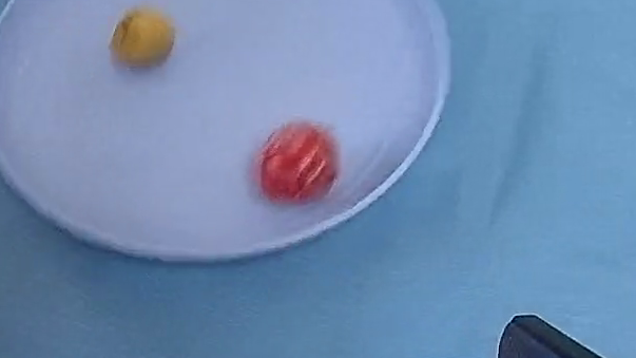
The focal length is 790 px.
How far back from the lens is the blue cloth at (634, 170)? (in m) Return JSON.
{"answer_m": 0.310}
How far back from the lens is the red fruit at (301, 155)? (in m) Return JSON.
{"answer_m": 0.299}
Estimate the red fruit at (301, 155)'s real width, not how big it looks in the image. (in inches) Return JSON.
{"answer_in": 1.2}
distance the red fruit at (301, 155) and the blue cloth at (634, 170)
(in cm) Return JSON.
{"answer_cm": 14.7}
